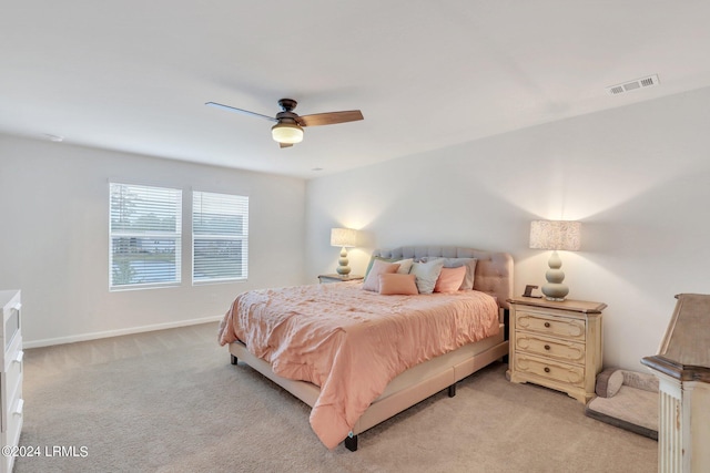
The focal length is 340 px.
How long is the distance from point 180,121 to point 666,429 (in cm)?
394

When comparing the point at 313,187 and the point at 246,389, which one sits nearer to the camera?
the point at 246,389

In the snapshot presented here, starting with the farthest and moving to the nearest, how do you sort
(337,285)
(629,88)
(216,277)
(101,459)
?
(216,277) → (337,285) → (629,88) → (101,459)

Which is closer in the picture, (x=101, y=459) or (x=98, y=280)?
(x=101, y=459)

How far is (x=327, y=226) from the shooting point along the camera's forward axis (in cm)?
615

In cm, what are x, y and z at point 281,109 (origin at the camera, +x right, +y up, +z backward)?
(-67, 116, -305)

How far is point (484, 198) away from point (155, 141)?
401cm

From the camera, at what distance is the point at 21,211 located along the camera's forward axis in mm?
4012

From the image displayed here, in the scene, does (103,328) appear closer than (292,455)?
No

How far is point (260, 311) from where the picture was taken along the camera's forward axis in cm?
300

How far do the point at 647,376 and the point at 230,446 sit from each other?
3297mm

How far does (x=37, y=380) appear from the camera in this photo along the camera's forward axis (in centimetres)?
310

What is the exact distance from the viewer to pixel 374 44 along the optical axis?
206 centimetres

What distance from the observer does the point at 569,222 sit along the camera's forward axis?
121 inches

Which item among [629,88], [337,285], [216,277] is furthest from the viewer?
[216,277]

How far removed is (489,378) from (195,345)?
135 inches

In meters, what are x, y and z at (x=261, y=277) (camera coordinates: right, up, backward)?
(-1.68, -0.74, -6.03)

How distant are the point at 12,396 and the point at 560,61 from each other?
395cm

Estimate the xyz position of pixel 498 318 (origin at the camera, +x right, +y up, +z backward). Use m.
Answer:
(1.51, -0.86, -3.52)

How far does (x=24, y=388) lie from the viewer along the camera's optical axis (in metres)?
2.93

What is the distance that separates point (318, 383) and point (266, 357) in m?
0.73

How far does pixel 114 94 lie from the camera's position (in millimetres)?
2775

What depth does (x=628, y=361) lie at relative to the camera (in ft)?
9.78
